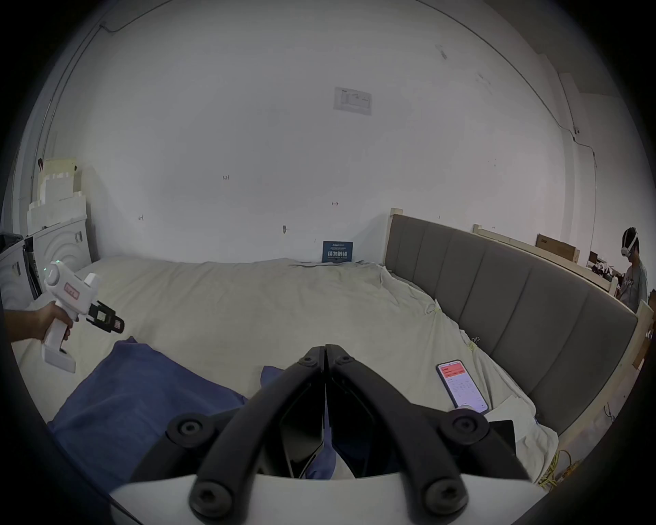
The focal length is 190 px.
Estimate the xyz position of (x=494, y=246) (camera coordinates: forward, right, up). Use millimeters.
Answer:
(400, 450, 45)

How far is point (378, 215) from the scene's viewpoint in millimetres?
1105

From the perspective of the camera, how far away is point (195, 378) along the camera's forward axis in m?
0.291

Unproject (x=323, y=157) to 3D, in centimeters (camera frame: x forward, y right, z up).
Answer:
(94.7, -2.9, 56.6)

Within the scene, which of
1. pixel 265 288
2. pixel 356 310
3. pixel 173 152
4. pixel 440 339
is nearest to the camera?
pixel 440 339

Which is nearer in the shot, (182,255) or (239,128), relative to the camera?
(239,128)

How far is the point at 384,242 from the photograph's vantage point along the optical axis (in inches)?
45.59

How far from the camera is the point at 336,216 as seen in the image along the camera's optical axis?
106.7cm

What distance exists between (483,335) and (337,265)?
0.768m

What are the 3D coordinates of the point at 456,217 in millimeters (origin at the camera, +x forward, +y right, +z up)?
(1203, 938, 331)

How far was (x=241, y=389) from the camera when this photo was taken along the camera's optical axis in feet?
1.010

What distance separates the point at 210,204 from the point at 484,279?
1.245 m

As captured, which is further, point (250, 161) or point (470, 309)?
point (250, 161)

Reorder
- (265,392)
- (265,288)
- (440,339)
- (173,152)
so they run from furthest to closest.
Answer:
1. (173,152)
2. (265,288)
3. (440,339)
4. (265,392)

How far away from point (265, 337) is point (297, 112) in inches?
42.04

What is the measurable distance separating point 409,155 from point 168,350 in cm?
141.6

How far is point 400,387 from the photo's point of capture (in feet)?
1.090

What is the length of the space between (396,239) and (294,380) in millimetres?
968

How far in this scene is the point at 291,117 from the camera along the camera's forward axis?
0.841m

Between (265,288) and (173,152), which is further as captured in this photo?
(173,152)

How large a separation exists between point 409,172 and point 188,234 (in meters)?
1.383

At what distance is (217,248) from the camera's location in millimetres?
1000

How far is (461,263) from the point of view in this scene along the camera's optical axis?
51.8cm
